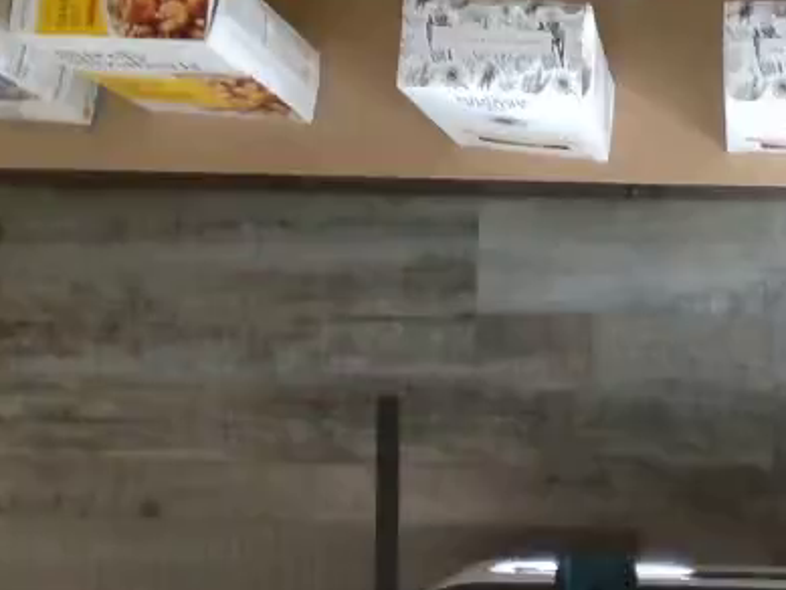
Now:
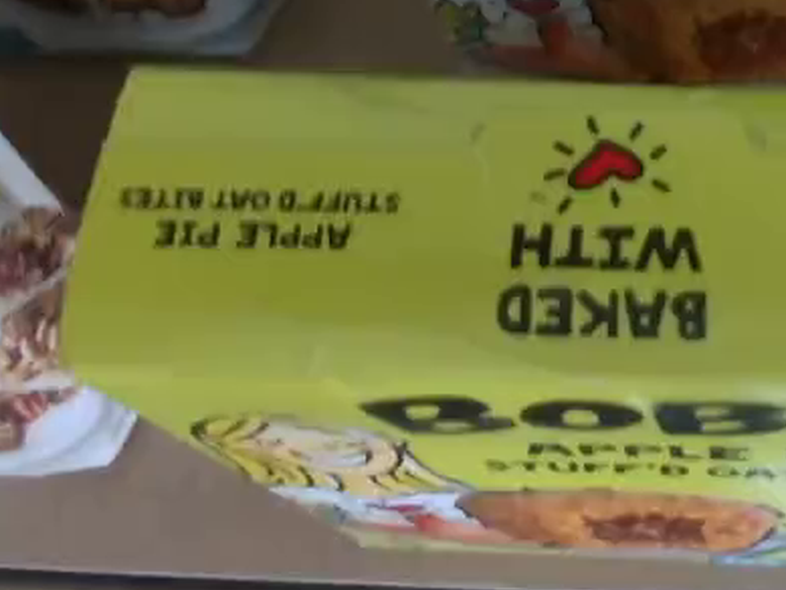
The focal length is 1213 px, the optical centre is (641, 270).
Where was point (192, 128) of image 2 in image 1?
out of view
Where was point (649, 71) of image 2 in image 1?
out of view
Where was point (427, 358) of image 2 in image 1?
out of view
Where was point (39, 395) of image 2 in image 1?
out of view
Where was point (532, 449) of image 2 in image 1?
out of view
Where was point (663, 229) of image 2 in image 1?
out of view
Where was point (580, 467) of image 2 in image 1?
out of view
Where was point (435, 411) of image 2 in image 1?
out of view
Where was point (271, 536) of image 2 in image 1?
out of view
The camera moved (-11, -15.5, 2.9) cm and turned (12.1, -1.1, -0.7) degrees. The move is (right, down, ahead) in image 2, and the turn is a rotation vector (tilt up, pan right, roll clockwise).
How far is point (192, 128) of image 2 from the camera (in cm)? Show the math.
Same point in image 1: out of view, so can't triangulate
Depth ≈ 17.9 cm
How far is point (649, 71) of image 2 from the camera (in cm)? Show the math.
Same point in image 1: out of view, so can't triangulate
Depth ≈ 30.9 cm
